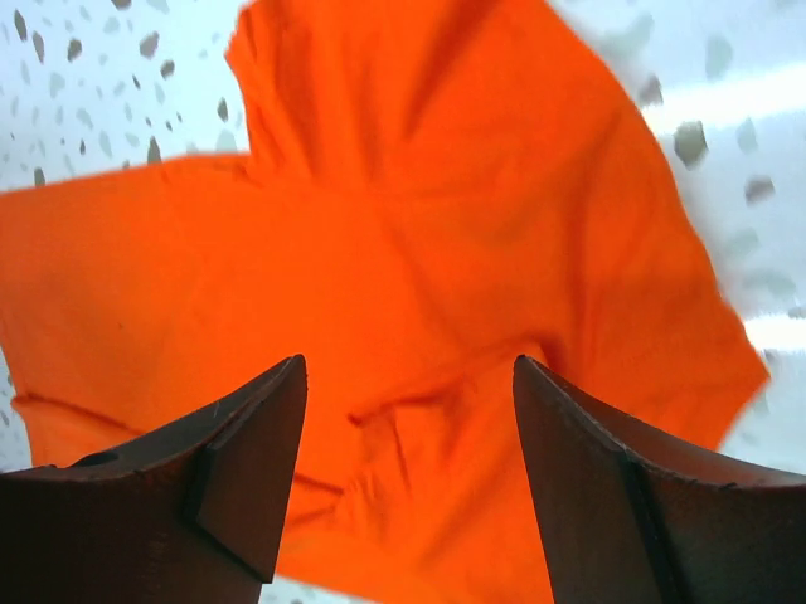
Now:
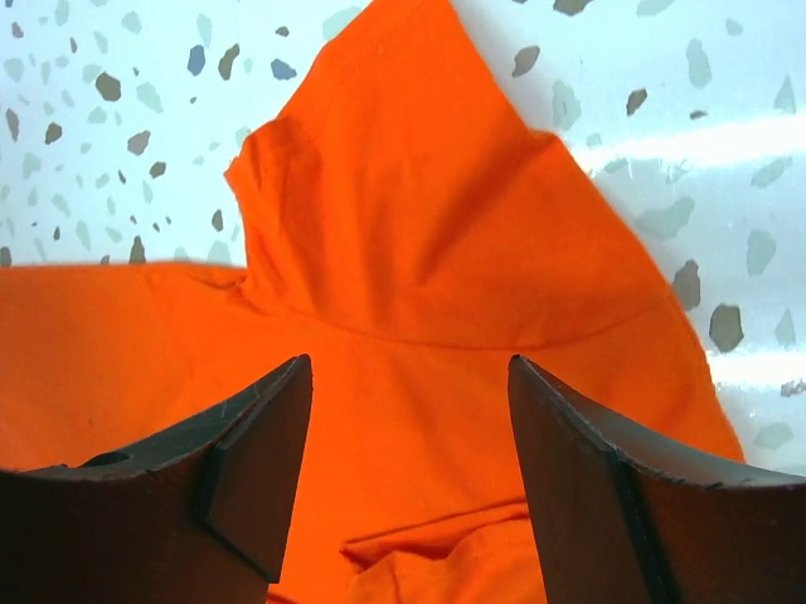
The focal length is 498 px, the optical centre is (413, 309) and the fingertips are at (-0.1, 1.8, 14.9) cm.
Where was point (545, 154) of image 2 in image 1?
out of view
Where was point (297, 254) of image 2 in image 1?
[293, 122]
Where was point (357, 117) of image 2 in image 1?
out of view
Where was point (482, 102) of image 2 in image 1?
out of view
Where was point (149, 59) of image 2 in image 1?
out of view
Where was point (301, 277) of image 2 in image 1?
[298, 145]
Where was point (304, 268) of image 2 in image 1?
[299, 136]
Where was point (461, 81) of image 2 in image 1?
out of view
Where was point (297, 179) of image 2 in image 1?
[289, 49]
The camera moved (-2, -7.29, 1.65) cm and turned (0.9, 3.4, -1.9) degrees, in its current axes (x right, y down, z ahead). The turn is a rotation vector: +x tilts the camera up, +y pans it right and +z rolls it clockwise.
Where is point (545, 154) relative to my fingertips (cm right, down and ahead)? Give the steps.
Same point in image 1: out of view, so can't triangulate
Depth by eye ≈ 20.8 cm
Right of the camera ≈ 5.6 cm
Down from the camera ≈ -6.6 cm
Offset = (right, down, depth) − fingertips = (5.6, -6.6, 20.8) − (-0.1, 1.8, 14.9) = (5.7, -8.4, 5.9) cm
Would the fingertips close on that exact spot? no
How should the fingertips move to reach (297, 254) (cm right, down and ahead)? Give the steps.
Same point in image 1: (293, 122)
Lens distortion: small
With the camera's turn undone = (293, 122) rotated by (-0.9, -3.4, 1.9) degrees = (268, 124)
Parallax in y = 124 − 254 = -130 px
Pixels from centre = 124 − 309 = -185 px
Depth = (focal length × move down − pixels from centre × move ahead) ÷ parallax = (498 × (-7.29) − (-185) × 1.65) ÷ (-130) = (-3630.42 − (-305.25)) ÷ (-130) = -3325.17 ÷ (-130) = 25.6 cm
Right of the camera = (x − centre x) × depth ÷ focal length = (297 − 413) × 25.6 ÷ 498 = -6.0 cm
Down from the camera = (y − centre y) × depth ÷ focal length = (254 − 309) × 25.6 ÷ 498 = -2.8 cm
Offset = (right, down, depth) − fingertips = (-6.0, -2.8, 25.6) − (-0.1, 1.8, 14.9) = (-5.9, -4.6, 10.7) cm
Would the fingertips close on that exact spot? no
